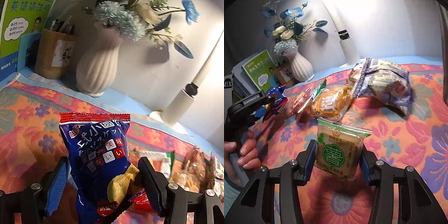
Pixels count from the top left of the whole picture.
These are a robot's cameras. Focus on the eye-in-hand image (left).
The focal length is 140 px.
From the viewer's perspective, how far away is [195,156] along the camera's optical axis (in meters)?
0.221

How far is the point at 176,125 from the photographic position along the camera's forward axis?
14.00 inches

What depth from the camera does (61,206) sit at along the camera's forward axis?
10.9cm

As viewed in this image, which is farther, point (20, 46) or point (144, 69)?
point (144, 69)

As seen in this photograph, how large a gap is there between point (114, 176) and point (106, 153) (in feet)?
0.058

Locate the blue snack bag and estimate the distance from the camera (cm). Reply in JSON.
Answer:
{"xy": [98, 166], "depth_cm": 9.0}

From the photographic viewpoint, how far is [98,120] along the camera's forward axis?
123 millimetres

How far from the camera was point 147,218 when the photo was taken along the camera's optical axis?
13.4 cm

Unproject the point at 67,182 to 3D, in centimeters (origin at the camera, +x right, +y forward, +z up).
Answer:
(-5.0, 13.4, -8.0)

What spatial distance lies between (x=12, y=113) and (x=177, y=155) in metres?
0.310

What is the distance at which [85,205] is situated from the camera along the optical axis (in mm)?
80

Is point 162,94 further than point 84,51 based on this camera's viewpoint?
Yes

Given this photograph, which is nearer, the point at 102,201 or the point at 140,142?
the point at 102,201

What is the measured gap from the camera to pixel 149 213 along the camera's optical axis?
14.0 cm

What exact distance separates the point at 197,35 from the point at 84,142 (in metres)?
0.373

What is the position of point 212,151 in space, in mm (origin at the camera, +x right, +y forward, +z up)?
(387, 394, -138)

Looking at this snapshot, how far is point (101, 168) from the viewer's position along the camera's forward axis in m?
0.089

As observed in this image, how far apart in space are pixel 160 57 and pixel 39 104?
12.19 inches
